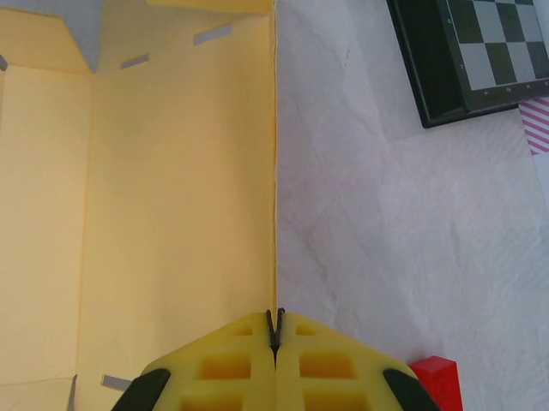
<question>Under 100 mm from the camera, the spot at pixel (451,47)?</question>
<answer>no</answer>
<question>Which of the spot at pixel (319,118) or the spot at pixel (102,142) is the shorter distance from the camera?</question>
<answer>the spot at pixel (102,142)</answer>
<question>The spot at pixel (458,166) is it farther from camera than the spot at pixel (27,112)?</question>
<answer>yes</answer>
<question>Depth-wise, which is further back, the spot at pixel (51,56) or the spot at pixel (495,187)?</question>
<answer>the spot at pixel (495,187)</answer>
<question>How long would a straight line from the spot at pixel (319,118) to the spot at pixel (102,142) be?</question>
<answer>about 151 mm</answer>
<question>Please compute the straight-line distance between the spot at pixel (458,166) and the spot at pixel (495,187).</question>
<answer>about 64 mm</answer>
